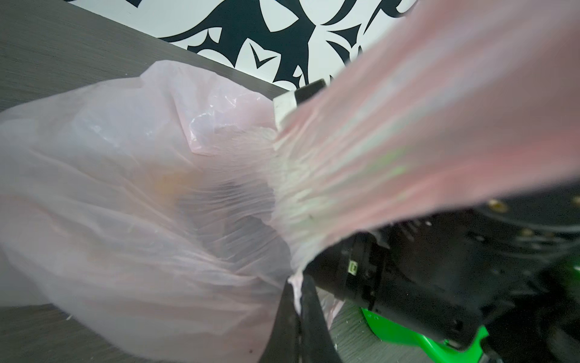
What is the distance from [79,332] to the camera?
156 millimetres

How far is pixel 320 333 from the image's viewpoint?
6.5 centimetres

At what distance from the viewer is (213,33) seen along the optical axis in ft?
1.639

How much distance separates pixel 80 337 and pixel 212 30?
56.3 cm

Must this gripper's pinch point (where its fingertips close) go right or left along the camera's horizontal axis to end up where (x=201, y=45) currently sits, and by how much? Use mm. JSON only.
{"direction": "left", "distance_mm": 232}

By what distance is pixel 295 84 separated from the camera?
2.299ft

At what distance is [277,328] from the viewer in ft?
0.216

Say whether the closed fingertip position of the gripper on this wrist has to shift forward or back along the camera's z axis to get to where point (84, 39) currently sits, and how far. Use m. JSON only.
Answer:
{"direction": "forward", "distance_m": 0.240}

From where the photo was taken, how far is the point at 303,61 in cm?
65.7

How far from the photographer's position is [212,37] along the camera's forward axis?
1.658 ft

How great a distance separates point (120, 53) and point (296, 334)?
0.497 meters

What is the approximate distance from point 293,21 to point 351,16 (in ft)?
0.638

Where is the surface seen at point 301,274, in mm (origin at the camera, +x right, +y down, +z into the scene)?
(4, 45, 99)

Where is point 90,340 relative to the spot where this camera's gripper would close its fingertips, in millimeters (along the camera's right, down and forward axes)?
(-157, 69, 61)

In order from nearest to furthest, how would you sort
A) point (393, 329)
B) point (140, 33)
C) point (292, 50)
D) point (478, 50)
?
point (478, 50) → point (393, 329) → point (140, 33) → point (292, 50)

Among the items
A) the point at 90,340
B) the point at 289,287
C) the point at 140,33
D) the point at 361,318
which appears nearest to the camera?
the point at 289,287

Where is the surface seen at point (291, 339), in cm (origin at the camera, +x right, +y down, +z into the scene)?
(-0.1, 4.7, 6.2)

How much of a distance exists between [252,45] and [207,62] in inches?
5.32

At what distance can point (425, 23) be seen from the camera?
66 millimetres

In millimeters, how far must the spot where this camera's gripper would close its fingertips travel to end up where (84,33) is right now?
518

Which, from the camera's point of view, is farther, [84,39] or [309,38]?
[309,38]

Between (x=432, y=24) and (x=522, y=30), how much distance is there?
2.2 cm

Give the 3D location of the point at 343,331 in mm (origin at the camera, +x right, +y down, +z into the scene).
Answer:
(66, 195, 271)

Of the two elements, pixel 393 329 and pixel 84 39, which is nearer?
pixel 393 329

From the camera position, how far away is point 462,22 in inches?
2.38

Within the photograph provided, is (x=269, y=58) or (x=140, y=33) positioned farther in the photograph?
(x=269, y=58)
